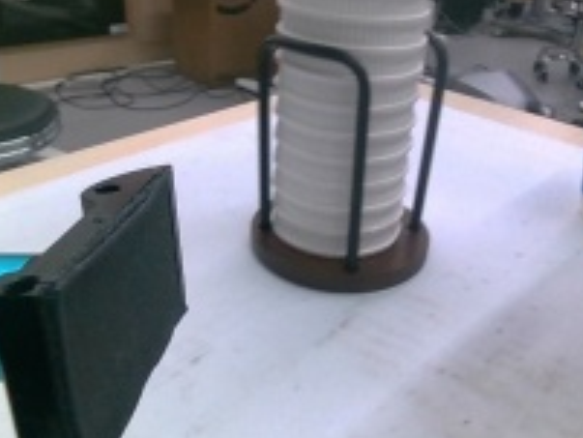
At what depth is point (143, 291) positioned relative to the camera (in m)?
0.09

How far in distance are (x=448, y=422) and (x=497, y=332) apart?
0.235ft

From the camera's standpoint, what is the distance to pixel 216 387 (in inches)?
10.95

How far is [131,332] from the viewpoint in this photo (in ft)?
0.28

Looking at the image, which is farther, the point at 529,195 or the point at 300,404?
the point at 529,195

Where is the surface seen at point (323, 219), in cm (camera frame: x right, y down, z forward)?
(1.8, 0.0, 34.1)

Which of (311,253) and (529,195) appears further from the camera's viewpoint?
(529,195)

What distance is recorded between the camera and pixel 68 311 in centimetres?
7.1

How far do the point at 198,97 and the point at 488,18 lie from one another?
6.713 feet

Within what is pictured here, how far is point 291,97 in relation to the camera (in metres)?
0.32

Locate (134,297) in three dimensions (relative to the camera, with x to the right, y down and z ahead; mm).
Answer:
(-21, 10, 87)

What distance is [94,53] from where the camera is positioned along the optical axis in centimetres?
277.1

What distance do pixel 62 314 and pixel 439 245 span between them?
0.34 metres

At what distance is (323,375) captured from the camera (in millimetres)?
285

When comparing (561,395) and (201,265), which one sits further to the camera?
(201,265)

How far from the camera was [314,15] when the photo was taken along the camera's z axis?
29.4cm

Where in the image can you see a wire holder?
[343, 242]
